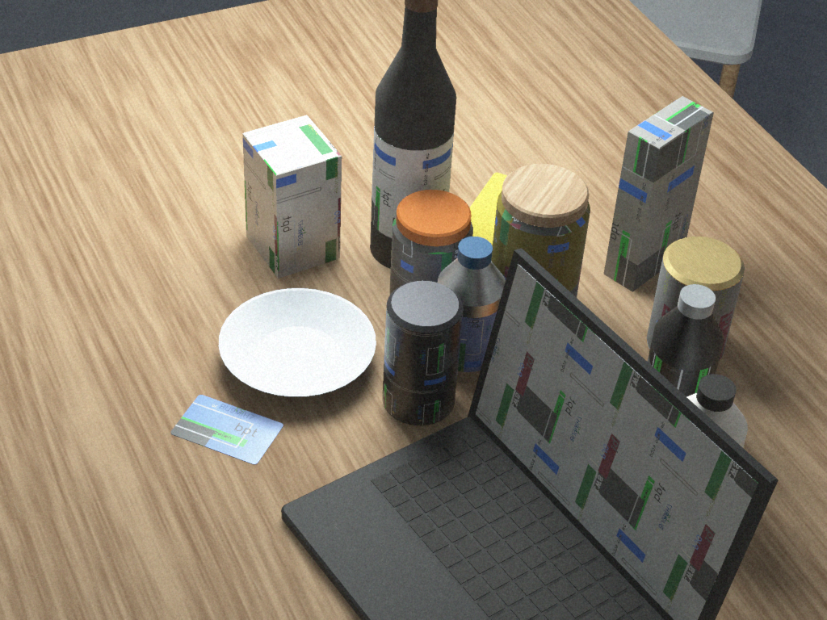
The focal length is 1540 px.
Check: the laptop located at [546, 488] nearer than 0.5 m to camera? Return JSON.
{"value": false}
Check: the box located at [656, 190] nearer than 0.8 m to camera? Return JSON.
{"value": false}
Check: the bottle located at [410, 125] nearer than 3 m to camera? Return JSON.
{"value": true}
